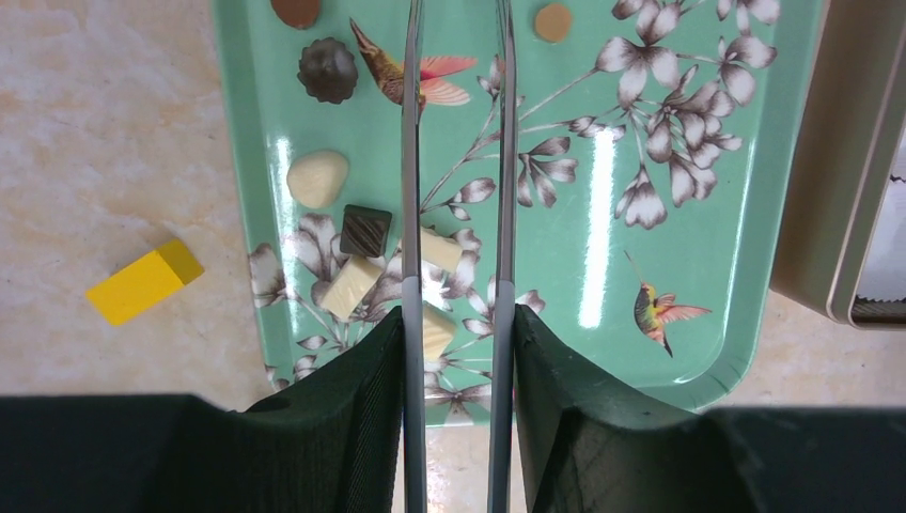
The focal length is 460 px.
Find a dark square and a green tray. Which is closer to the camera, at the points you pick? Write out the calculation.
Dark square: at (366, 221), depth ≈ 25.5 cm
Green tray: at (690, 218), depth ≈ 28.1 cm
Compare the depths: 25.5 < 28.1
Closer: dark square
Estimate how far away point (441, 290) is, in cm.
28.4
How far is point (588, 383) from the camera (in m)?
0.086
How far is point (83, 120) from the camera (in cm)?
24.8
